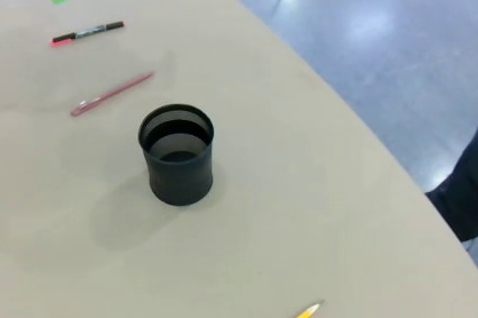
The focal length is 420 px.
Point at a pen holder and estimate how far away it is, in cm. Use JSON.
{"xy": [175, 133], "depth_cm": 49.5}
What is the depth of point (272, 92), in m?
0.59
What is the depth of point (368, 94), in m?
1.79
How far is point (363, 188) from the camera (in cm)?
51.3
